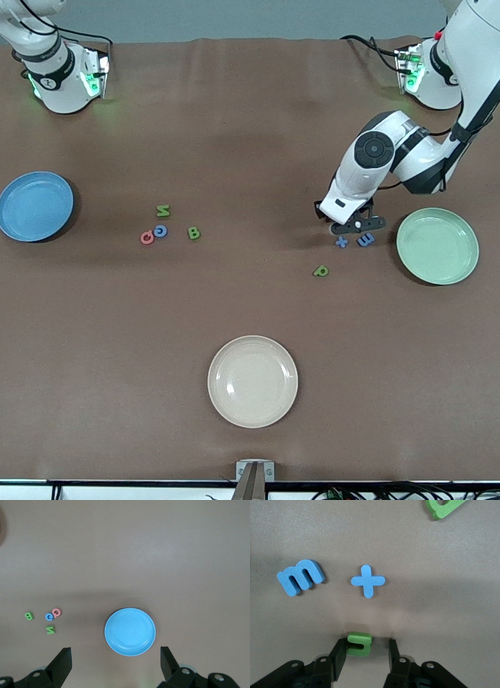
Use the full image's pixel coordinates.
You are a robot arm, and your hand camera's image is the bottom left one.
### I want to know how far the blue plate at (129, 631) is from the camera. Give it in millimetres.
Somewhere near 607 mm.

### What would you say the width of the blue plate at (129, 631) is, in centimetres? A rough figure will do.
Probably around 20 cm.

